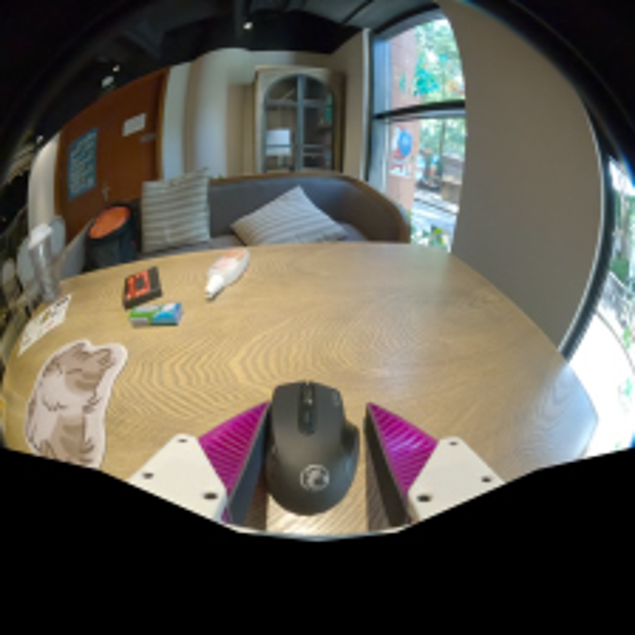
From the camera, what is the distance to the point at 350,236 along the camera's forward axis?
119.8 centimetres

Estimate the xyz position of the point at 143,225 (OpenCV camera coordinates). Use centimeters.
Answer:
(-97.9, -51.1, 105.8)

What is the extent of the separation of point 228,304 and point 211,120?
253.2cm

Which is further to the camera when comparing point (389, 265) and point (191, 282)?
point (389, 265)

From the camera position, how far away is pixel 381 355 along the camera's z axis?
27.7cm

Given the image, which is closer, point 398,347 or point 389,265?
point 398,347

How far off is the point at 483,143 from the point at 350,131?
5.133 feet

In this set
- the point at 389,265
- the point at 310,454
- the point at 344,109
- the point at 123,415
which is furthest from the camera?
the point at 344,109

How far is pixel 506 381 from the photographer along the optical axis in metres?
0.234

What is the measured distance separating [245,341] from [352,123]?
2.267 metres

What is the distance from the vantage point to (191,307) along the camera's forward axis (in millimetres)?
343

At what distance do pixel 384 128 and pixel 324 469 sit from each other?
220.3 cm

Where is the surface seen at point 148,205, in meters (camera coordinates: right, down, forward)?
(-0.930, -0.611, 1.019)

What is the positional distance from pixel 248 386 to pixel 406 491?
19.5 cm

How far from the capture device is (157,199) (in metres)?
1.026

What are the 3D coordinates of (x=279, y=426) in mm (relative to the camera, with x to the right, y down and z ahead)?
(-21, 61, 127)

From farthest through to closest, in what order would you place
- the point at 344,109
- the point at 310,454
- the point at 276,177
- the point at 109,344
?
the point at 344,109, the point at 276,177, the point at 109,344, the point at 310,454

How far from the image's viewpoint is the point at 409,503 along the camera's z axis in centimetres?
6.1

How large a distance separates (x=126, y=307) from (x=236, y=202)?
1089 millimetres

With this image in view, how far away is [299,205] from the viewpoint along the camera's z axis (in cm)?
121.4

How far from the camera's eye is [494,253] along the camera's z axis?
30.12 inches

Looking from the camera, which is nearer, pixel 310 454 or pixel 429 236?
pixel 310 454

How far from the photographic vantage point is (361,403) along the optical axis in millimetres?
222
